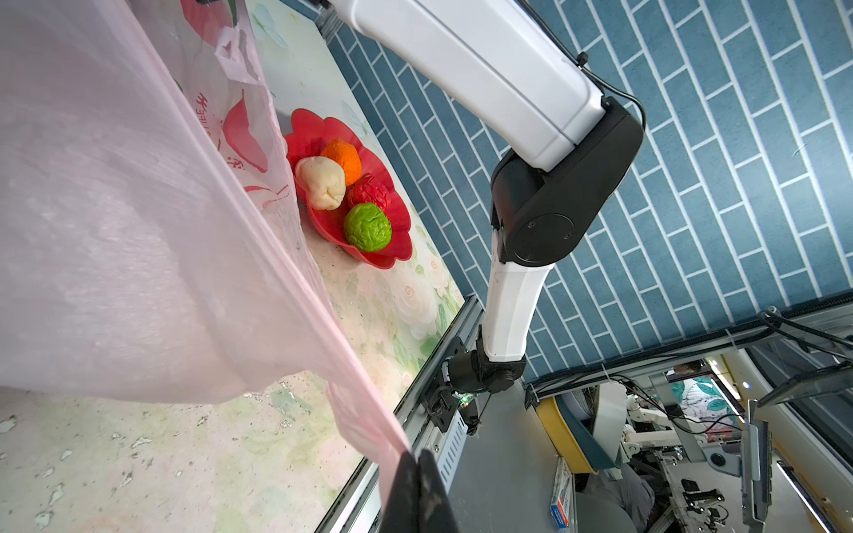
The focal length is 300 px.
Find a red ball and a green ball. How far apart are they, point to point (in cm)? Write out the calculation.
Red ball: at (365, 191), depth ≈ 48.7 cm
Green ball: at (365, 223), depth ≈ 44.4 cm
Difference across the image ≈ 5.8 cm
Depth difference = 48.7 - 44.4 = 4.3 cm
Distance = √(difference across the image² + depth difference²) = √(5.8² + 4.3²) = 7.2 cm
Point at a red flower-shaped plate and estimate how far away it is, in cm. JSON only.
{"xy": [315, 132], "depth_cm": 46.6}
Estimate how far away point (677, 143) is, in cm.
55.5
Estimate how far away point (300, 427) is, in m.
0.310
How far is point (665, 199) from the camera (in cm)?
58.9
